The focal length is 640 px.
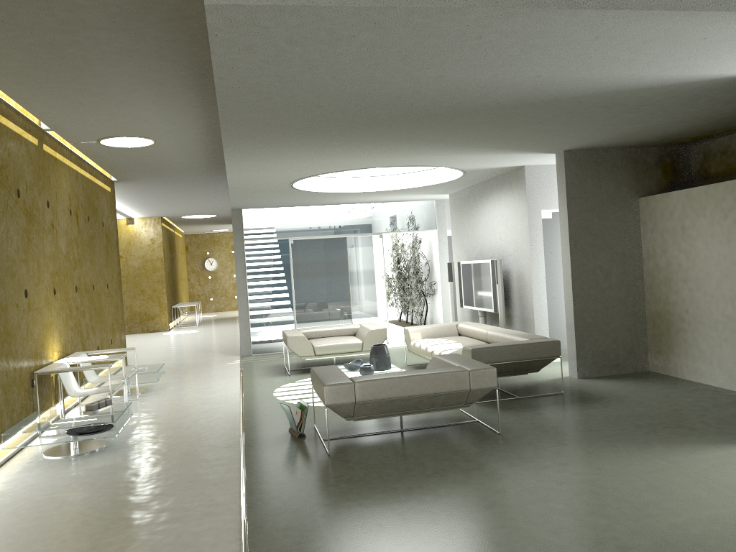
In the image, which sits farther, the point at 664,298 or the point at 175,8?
the point at 664,298

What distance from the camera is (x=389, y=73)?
158 inches

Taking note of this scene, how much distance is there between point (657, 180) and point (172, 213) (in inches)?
520

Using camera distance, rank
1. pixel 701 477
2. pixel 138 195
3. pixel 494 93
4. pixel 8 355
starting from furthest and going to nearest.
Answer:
pixel 138 195 > pixel 8 355 > pixel 494 93 > pixel 701 477

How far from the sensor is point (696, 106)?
556 cm

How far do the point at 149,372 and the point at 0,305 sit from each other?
2.86 meters

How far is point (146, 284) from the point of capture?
18.2 metres

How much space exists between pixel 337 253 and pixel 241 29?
29.2ft

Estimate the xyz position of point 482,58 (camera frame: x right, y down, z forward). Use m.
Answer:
(0.69, -1.31, 3.84)

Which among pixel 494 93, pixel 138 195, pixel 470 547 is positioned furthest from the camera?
pixel 138 195

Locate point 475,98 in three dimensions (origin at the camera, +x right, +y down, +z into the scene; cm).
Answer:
(81, -133, 480)

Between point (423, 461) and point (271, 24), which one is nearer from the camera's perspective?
point (271, 24)

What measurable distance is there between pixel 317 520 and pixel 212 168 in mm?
7937

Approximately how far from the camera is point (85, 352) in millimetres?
7844

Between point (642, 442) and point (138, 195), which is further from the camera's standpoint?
point (138, 195)

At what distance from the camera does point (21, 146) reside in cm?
654

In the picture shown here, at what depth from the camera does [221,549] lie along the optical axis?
3.50 metres

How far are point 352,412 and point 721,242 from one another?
4.15 m

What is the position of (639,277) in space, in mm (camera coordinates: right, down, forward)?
(3280, 13, 7706)

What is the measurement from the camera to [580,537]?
3.35 metres

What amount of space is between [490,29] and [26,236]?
5.27 m

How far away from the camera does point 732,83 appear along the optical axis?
15.9 feet

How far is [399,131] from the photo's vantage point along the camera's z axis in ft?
19.0
